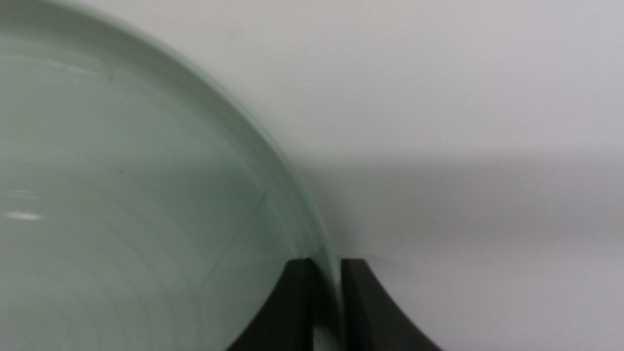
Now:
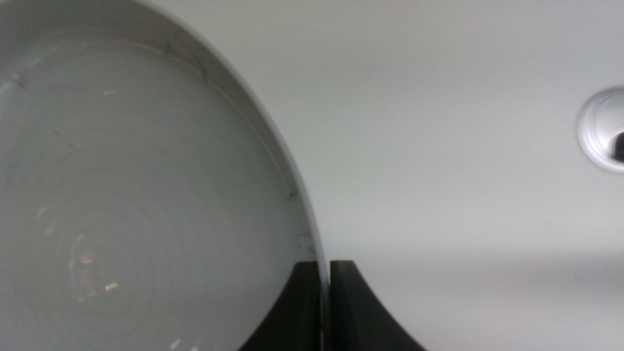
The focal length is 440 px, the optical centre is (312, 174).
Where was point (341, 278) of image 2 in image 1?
on the gripper
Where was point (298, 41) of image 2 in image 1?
out of view
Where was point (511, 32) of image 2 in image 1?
out of view
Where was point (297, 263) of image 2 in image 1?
on the gripper
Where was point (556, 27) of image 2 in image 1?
out of view
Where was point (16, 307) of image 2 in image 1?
out of view
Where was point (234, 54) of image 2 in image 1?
out of view
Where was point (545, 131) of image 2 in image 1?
out of view
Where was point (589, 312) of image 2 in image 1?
out of view
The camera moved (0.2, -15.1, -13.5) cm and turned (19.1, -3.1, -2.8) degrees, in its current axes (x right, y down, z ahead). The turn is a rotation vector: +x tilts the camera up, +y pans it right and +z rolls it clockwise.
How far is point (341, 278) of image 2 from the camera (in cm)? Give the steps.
Match in image 1: it moves with the camera, so can't triangulate
Depth ~ 10.1 cm
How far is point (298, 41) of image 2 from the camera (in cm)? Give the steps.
Match in image 1: out of view, so can't triangulate
Depth ~ 31.4 cm
